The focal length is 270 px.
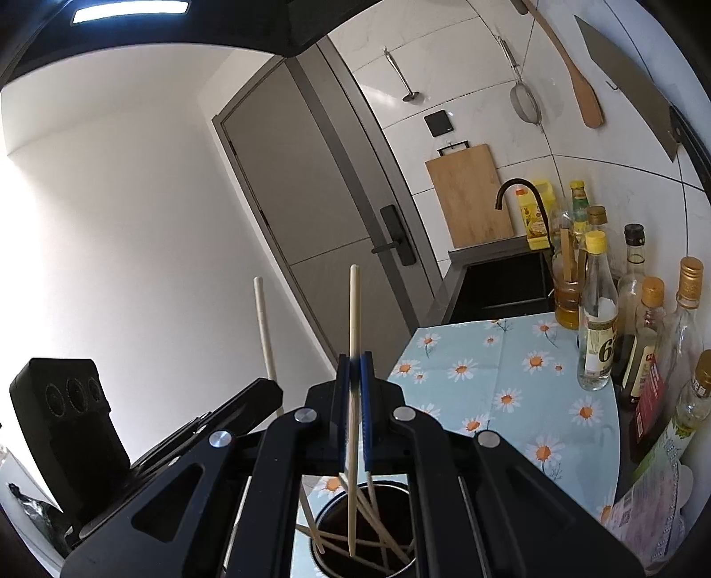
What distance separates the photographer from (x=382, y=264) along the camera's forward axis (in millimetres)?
1311

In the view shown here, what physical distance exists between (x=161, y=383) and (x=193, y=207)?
37.07 inches

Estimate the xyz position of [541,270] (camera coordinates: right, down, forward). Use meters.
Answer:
(0.697, -0.089, 0.827)

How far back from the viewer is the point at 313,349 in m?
1.85

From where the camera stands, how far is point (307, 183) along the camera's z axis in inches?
50.66

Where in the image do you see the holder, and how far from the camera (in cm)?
(391, 486), 19.5 cm

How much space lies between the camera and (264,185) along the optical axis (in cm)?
141.7

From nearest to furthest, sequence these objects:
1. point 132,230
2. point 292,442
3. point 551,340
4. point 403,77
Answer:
point 292,442 → point 551,340 → point 403,77 → point 132,230

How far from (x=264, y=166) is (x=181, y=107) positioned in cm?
78.0

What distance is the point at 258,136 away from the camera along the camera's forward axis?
1.26 m

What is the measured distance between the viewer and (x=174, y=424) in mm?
1025

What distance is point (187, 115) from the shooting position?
1208mm

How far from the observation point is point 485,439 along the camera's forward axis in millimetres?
66

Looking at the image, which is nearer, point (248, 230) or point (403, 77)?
point (403, 77)

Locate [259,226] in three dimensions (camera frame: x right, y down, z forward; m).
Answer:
(-0.569, -0.418, 1.571)

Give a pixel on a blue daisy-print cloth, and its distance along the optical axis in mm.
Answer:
(502, 369), 456 mm

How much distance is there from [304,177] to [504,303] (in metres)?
1.09

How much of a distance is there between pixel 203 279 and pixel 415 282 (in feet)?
3.58

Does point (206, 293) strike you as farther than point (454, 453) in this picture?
Yes
